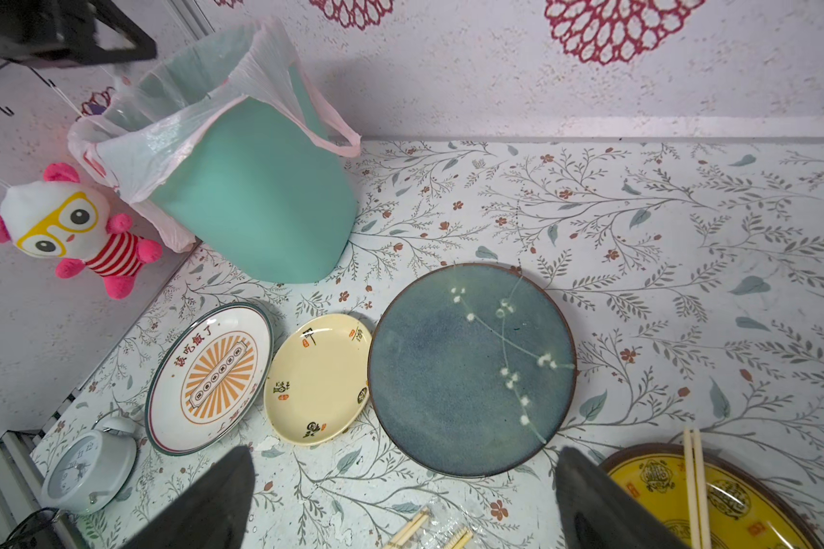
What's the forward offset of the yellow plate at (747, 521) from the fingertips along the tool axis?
Something like 7.6 centimeters.
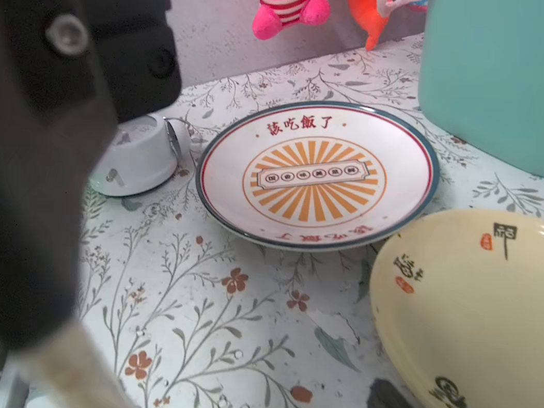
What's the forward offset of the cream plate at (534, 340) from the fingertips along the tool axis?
Something like 7.5 centimeters.
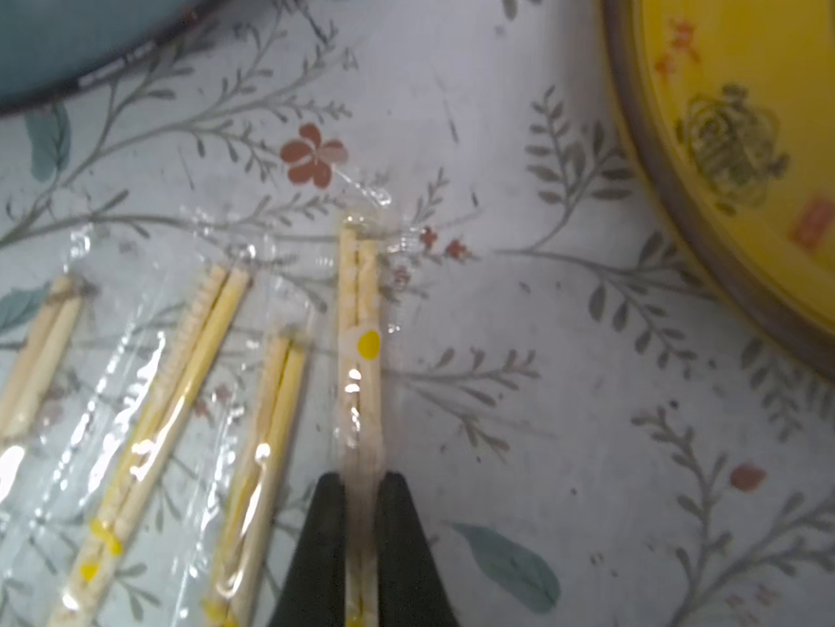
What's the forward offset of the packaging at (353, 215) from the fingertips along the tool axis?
Something like 3.1 centimeters.
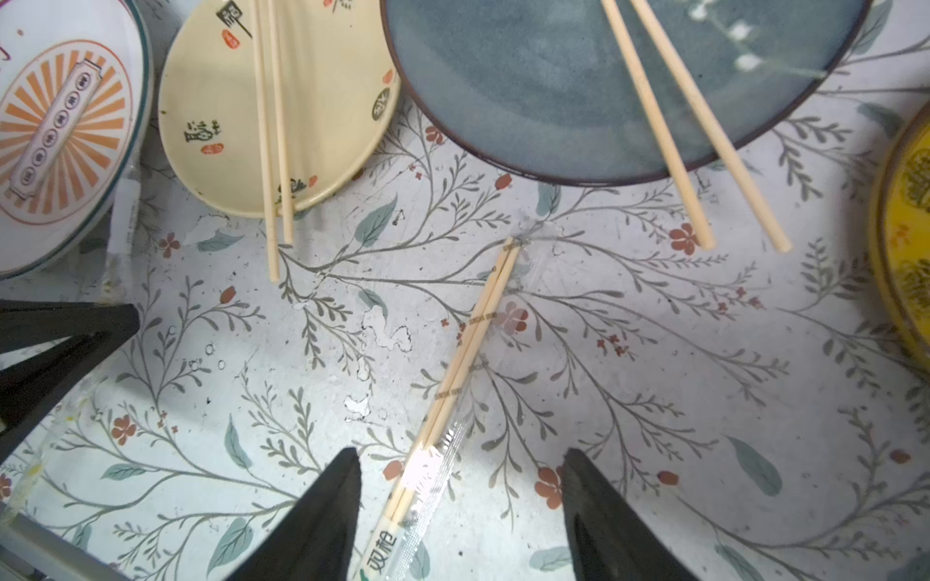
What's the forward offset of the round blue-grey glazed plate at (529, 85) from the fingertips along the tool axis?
Something like 12.8 centimeters.
